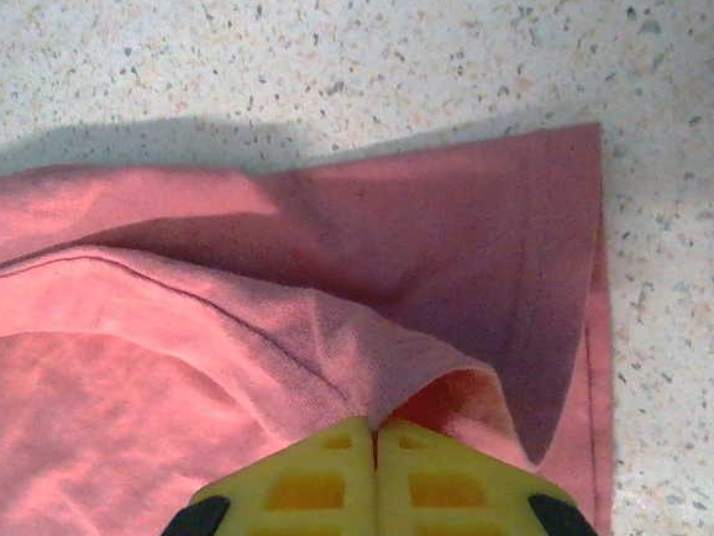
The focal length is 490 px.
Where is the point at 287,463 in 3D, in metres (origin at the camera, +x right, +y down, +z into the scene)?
(-0.011, 0.030, 0.074)

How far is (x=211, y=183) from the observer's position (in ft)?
0.629

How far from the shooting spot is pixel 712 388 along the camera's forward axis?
137mm

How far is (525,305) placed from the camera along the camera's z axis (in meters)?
0.154

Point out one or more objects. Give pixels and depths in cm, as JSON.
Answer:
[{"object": "cloth", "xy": [158, 371], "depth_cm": 22.5}]

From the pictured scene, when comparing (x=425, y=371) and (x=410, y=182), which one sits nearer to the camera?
(x=425, y=371)

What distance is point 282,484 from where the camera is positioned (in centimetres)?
7.1

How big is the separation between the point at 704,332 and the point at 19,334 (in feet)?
1.021

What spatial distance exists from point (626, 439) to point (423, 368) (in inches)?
3.50

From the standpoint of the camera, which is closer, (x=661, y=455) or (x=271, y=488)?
(x=271, y=488)

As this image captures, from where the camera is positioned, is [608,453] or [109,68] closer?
[608,453]

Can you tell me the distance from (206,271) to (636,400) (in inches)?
5.98

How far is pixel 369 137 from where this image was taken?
17.4 cm

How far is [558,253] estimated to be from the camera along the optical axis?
0.148 m

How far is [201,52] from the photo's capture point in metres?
0.201

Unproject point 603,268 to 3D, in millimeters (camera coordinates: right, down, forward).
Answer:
(75, 0, 145)

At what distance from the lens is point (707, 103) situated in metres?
0.131

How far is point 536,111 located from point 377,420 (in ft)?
0.367
